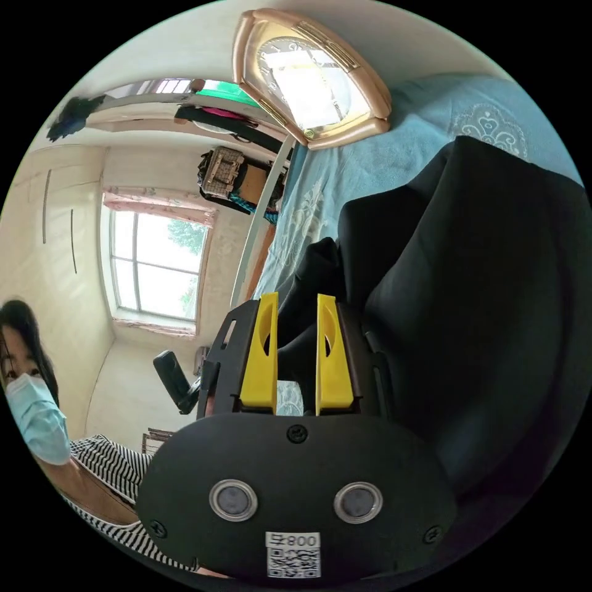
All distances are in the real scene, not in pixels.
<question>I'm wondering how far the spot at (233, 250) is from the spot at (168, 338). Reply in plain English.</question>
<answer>Estimated: 2.65 m.</answer>
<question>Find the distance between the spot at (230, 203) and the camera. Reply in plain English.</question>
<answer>I'd say 1.88 m.</answer>
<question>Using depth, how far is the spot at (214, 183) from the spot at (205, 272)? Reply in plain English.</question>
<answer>approx 1.84 m</answer>
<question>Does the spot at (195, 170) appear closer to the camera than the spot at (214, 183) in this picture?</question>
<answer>No</answer>
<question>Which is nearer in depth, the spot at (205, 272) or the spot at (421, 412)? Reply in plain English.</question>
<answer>Going with the spot at (421, 412).</answer>
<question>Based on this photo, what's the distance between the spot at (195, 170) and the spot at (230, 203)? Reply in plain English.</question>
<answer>0.96 m or so.</answer>
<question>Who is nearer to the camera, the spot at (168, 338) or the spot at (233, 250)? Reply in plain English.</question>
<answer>The spot at (233, 250) is nearer.</answer>
